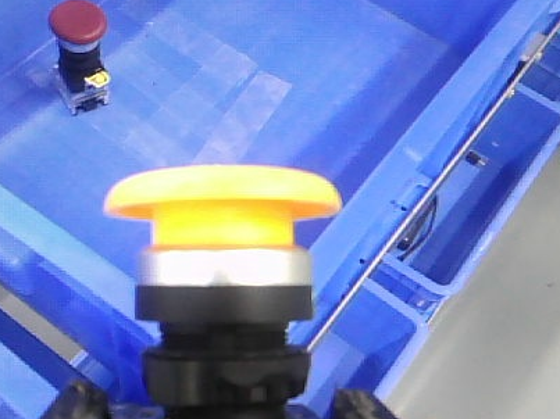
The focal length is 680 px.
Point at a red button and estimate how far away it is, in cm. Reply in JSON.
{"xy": [77, 20], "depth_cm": 47.5}
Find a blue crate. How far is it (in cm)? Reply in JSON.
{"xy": [357, 81], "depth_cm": 56.4}
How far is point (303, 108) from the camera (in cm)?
54.5
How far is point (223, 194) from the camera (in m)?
0.10
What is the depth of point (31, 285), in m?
0.35
